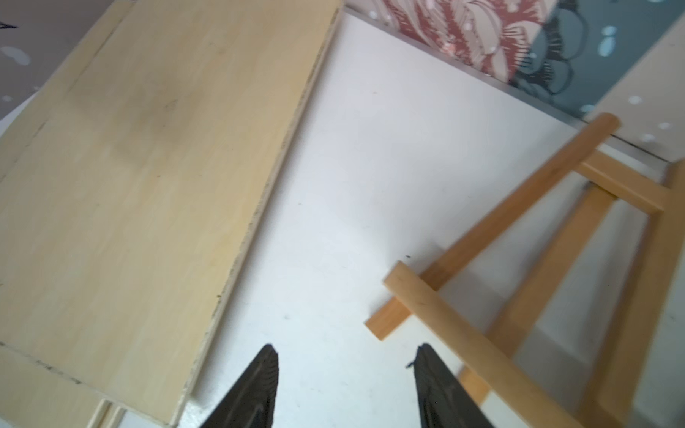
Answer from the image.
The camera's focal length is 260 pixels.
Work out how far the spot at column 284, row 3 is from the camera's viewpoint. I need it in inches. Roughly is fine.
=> 13 inches.
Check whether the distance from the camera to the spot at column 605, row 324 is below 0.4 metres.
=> Yes.
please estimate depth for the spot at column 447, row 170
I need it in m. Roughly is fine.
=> 0.26 metres.
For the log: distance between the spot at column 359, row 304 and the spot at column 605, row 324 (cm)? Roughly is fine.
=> 20 centimetres.
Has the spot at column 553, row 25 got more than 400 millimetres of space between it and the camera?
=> No.
